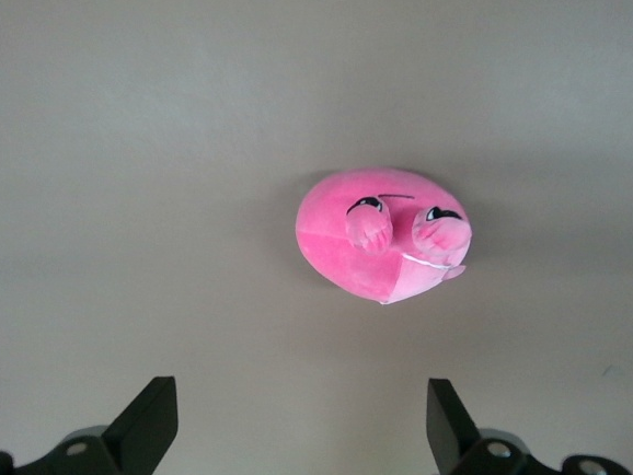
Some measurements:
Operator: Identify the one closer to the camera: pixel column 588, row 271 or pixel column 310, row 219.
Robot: Pixel column 310, row 219
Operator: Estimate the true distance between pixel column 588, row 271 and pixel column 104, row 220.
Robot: 63.1 cm
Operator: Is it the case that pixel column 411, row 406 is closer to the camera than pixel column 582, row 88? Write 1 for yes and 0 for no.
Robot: 0
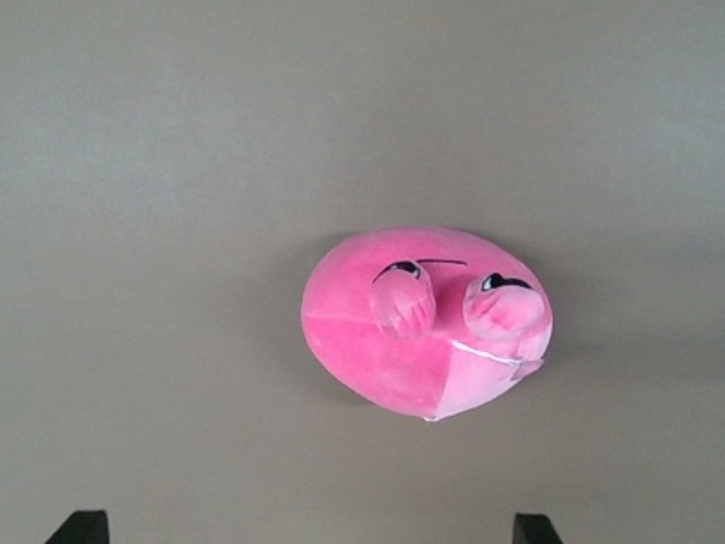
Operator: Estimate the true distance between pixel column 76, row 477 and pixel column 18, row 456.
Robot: 5.6 cm
